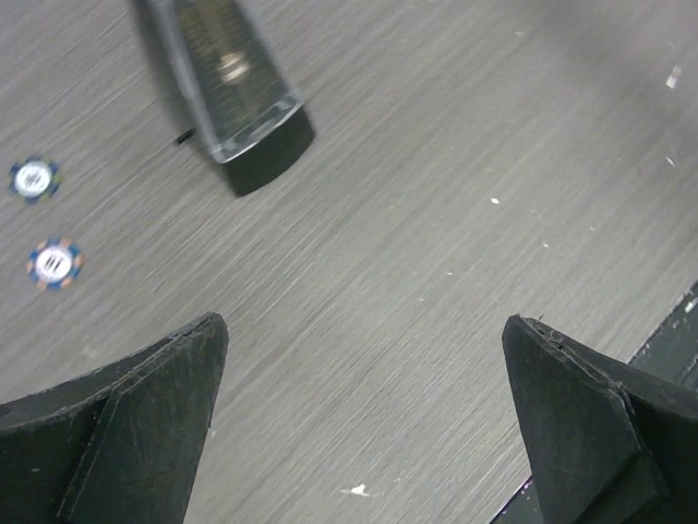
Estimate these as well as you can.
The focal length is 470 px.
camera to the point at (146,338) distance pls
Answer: 15.7 inches
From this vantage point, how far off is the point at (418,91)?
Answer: 17.2 inches
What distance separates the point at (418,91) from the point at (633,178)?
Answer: 8.8 inches
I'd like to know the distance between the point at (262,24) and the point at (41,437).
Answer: 17.6 inches
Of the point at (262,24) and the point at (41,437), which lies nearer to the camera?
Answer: the point at (41,437)
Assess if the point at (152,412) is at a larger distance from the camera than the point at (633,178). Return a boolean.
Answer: false
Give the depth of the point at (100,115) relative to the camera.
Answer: 16.6 inches
